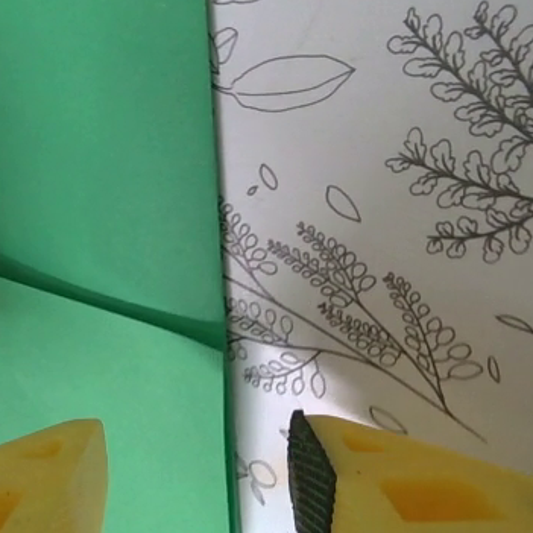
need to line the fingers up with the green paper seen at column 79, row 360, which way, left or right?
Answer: From what I can see, left.
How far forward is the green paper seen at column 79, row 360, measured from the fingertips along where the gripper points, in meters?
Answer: Roughly 0.041 meters.
